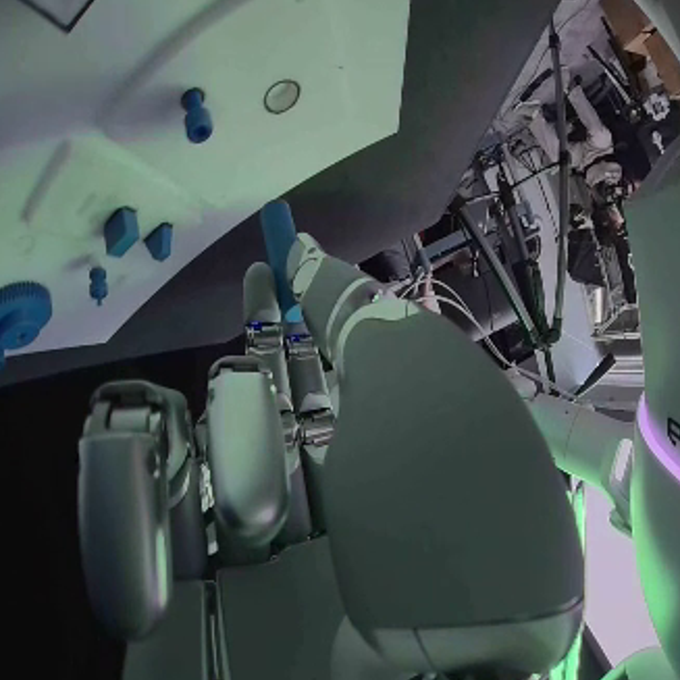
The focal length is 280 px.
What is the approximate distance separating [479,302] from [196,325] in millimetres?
1365

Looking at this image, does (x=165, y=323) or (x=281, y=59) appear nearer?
(x=281, y=59)

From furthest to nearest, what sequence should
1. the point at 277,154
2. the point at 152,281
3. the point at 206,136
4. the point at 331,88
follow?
the point at 152,281 > the point at 277,154 > the point at 331,88 > the point at 206,136

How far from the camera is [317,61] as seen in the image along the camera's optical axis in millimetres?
131

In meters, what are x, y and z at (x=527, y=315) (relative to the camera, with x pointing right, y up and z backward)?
(0.454, 0.056, -0.590)

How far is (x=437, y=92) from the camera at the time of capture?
0.201m

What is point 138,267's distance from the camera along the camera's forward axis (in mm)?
212

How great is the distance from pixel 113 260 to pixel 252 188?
0.400 feet

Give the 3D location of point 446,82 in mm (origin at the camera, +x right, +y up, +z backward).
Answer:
(85, 175, -189)

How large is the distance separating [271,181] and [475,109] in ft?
0.705

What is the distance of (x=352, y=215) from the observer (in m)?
0.385

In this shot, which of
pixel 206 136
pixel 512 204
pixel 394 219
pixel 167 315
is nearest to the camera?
pixel 206 136

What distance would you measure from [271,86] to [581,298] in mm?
3731

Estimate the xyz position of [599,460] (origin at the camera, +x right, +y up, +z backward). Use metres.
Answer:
(0.386, -0.137, -0.288)

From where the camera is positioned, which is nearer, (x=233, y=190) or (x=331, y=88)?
(x=331, y=88)

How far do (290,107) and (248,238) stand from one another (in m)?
0.168

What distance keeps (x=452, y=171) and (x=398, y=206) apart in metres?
0.097

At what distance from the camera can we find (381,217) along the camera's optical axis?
443 millimetres

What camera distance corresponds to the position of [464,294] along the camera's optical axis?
140.1 cm

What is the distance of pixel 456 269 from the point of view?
1.431 meters

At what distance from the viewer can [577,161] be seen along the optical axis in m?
1.632

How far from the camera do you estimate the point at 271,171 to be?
206 mm
